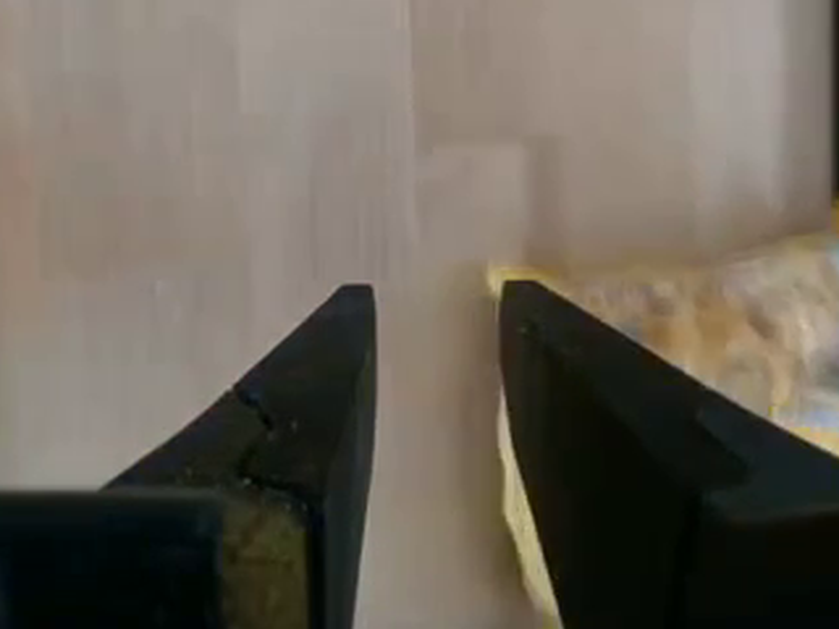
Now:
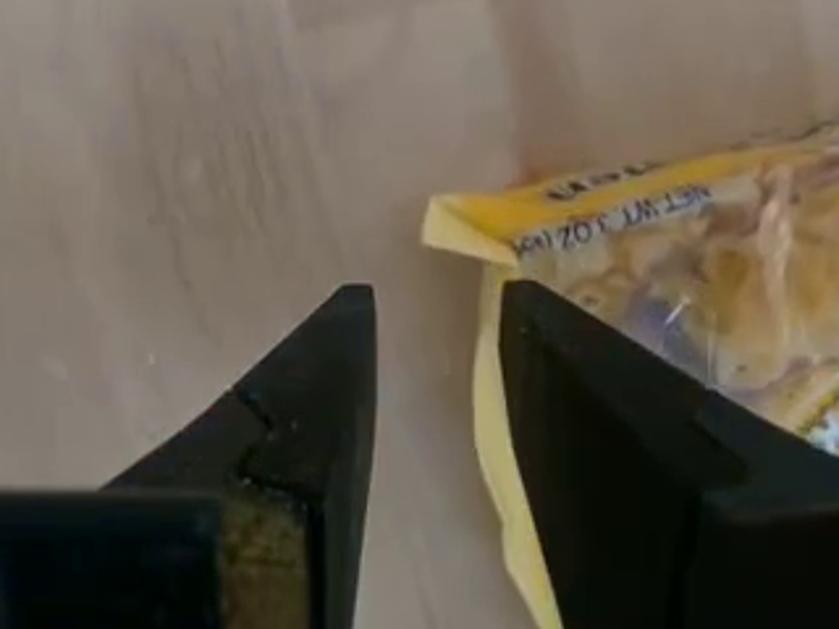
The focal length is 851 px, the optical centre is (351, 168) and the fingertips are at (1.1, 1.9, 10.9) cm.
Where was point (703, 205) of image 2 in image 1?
[647, 296]
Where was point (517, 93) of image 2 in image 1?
[532, 216]
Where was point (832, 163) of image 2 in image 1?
[716, 279]
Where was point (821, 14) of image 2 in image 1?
[704, 198]
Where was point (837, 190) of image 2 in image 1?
[716, 296]
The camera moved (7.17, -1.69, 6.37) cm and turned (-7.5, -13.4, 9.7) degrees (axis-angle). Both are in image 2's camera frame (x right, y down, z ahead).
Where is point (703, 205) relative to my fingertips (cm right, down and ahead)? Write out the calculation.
Match in image 1: (647, 296)
Lens distortion: small
Without the rotation = (647, 296) rotated by (7.5, 13.4, -9.7) degrees = (901, 117)
Shift in x = 901 - 703 = 198 px
Pixels from centre = 901 - 351 = 550 px
Depth = (focal length * move right - pixels from centre * move ahead) / shift = (851 * 7.17 - 550 * 6.37) / 198 = (6101.67 - 3503.5) / 198 = 2598.17 / 198 = 13.1 cm
Right of the camera = (x - centre x) * depth / focal length = (703 - 351) * 13.1 / 851 = 5.4 cm
Down from the camera = (y - centre y) * depth / focal length = (205 - 168) * 13.1 / 851 = 0.6 cm
From the fingertips = (right, down, depth) - fingertips = (5.4, 0.6, 13.1) - (1.1, 1.9, 10.9) = (4.3, -1.3, 2.2) cm
Would closing now pinch that exact spot? no
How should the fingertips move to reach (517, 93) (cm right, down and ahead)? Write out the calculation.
Match in image 1: (532, 216)
Lens distortion: small
Without the rotation = (532, 216) rotated by (7.5, 13.4, -9.7) degrees = (752, 52)
Shift in x = 752 - 517 = 235 px
Pixels from centre = 752 - 351 = 401 px
Depth = (focal length * move right - pixels from centre * move ahead) / shift = (851 * 7.17 - 401 * 6.37) / 235 = (6101.67 - 2554.37) / 235 = 3547.3 / 235 = 15.1 cm
Right of the camera = (x - centre x) * depth / focal length = (517 - 351) * 15.1 / 851 = 2.9 cm
Down from the camera = (y - centre y) * depth / focal length = (93 - 168) * 15.1 / 851 = -1.3 cm
From the fingertips = (right, down, depth) - fingertips = (2.9, -1.3, 15.1) - (1.1, 1.9, 10.9) = (1.8, -3.2, 4.2) cm
Would closing now pinch that exact spot? no
